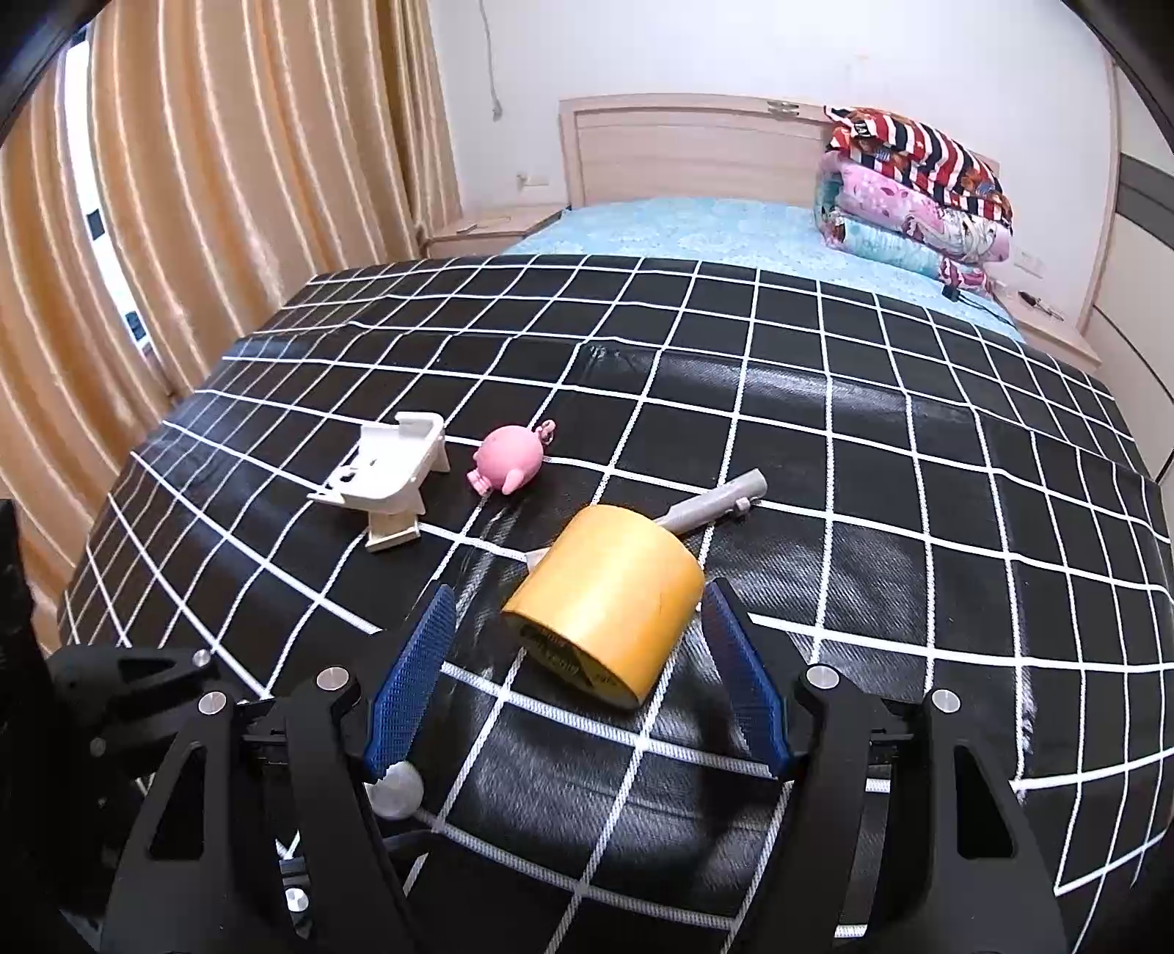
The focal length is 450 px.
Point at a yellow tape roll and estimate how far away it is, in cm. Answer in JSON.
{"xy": [606, 602], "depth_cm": 10.7}
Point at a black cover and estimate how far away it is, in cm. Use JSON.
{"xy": [844, 478], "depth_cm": 17.6}
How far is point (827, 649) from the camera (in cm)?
13.0
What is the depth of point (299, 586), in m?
0.171
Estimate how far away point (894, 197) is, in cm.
87.1
